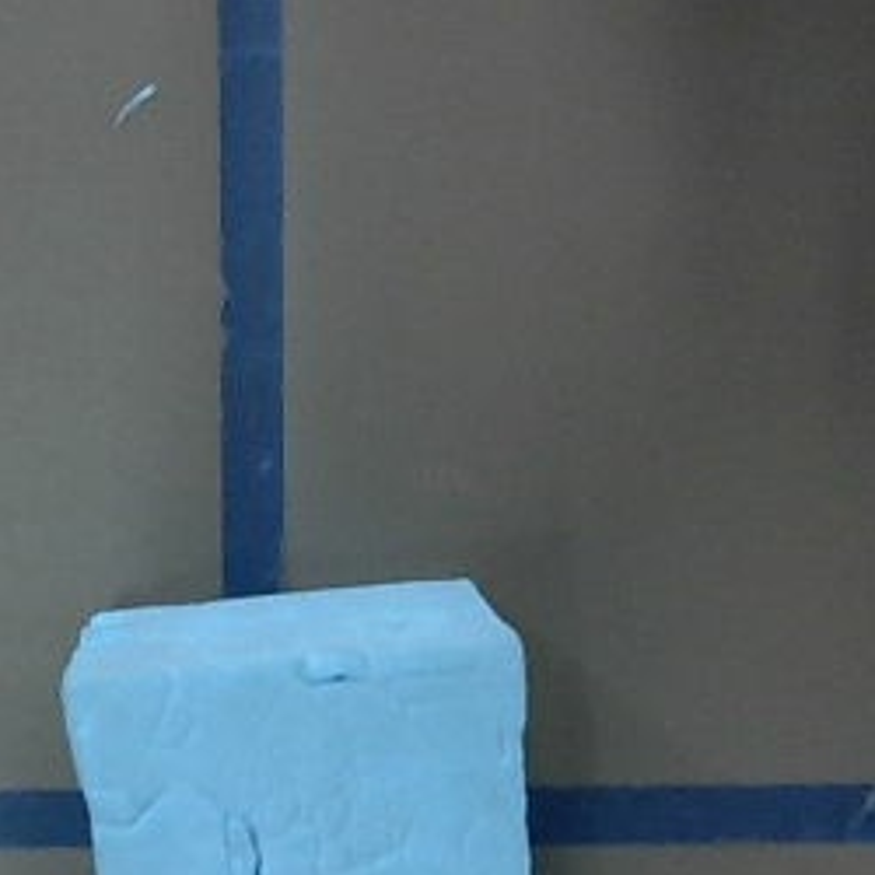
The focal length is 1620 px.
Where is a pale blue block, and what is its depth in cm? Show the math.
Location: (299, 757)
Edge pixels: (100, 873), (522, 835)
Apparent size = √((522 - 100)² + (873 - 835)²) = 424 px
Actual size ≈ 5.4 cm
Depth = focal length · actual size / apparent size = 1620 · 5.4 / 424 = 20.6 cm
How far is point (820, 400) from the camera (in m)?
0.257
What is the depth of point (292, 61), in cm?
25.2
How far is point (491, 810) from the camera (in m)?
0.205
